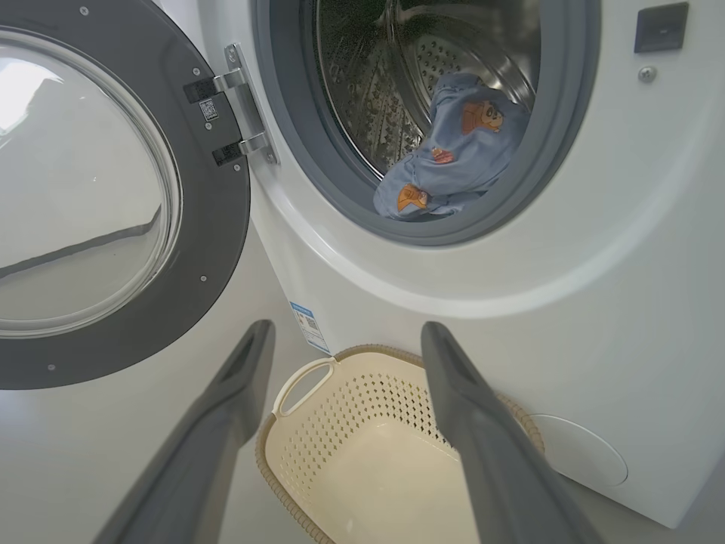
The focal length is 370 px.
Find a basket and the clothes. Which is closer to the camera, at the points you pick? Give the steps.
Basket: at (308, 378), depth ≈ 51.6 cm
Clothes: at (451, 167), depth ≈ 35.9 cm
Compare the depths: 35.9 < 51.6
Closer: clothes
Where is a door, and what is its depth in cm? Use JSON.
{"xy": [209, 250], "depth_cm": 48.4}
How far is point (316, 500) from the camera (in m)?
0.510
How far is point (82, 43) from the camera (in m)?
0.348
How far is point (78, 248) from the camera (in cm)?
40.7
